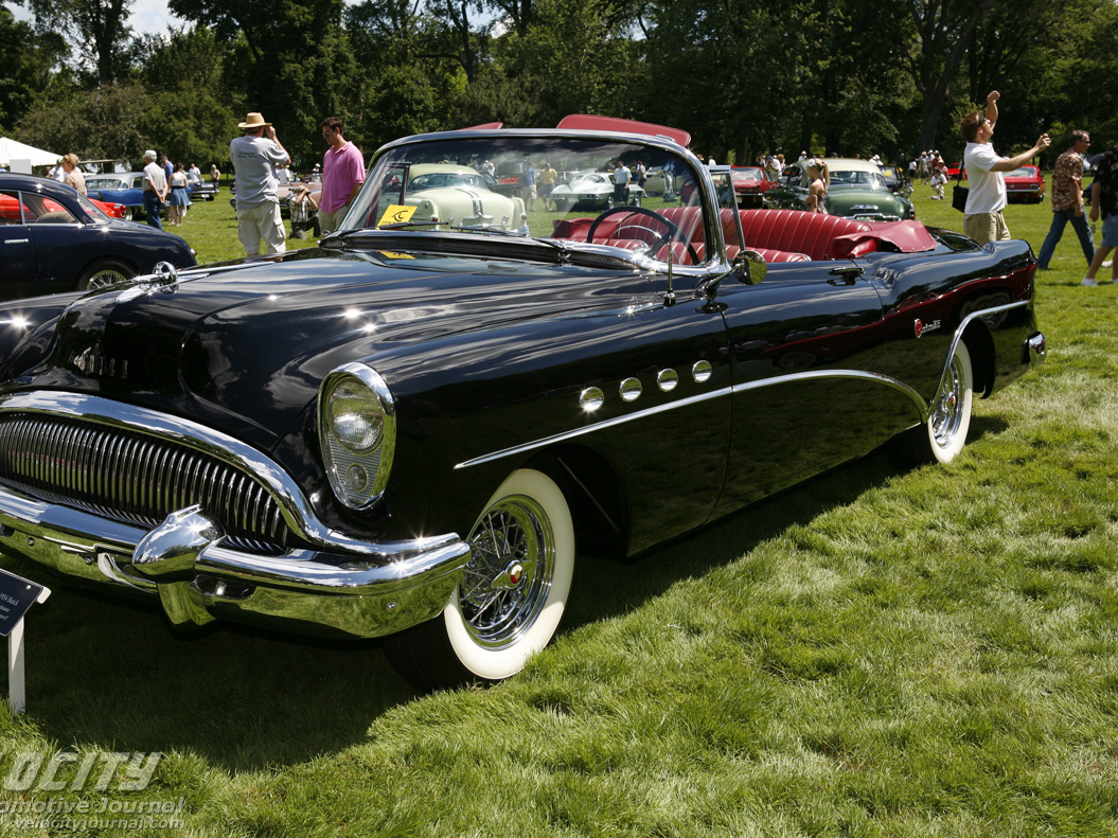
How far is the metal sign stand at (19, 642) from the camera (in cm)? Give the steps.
Endpoints: (41, 587), (14, 712)
Physical span ≈ 37.2 cm
Apparent span = √((41 - 14)² + (712 - 587)²) = 128 px
Focal length ≈ 1000 px
Distance = focal length · physical span / apparent span = 1000 · 37.2 / 128 = 290.6 cm
